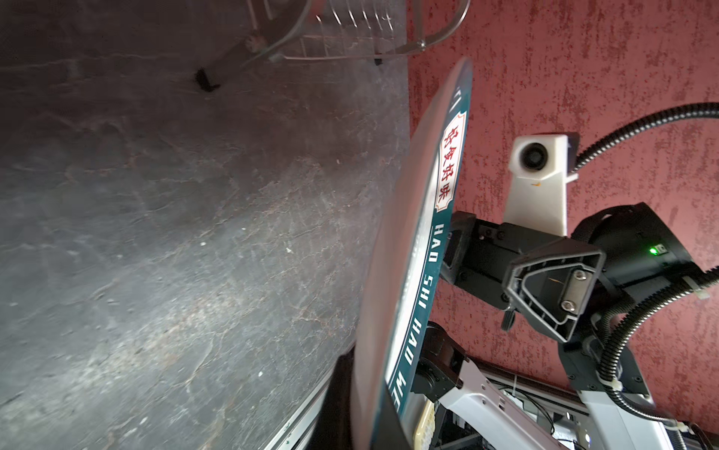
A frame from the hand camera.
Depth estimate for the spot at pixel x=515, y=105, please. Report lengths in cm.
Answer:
51.3 centimeters.
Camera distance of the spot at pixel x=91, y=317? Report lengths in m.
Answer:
The camera is 0.161 meters from the spot at pixel x=91, y=317.
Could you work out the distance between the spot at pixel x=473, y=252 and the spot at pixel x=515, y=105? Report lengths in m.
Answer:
Just about 0.425 meters.
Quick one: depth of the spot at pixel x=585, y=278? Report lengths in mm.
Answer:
Its depth is about 164 millimeters.
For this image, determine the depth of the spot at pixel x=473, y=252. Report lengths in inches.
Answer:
9.5 inches, roughly.
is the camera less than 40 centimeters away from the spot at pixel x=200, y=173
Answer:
Yes.
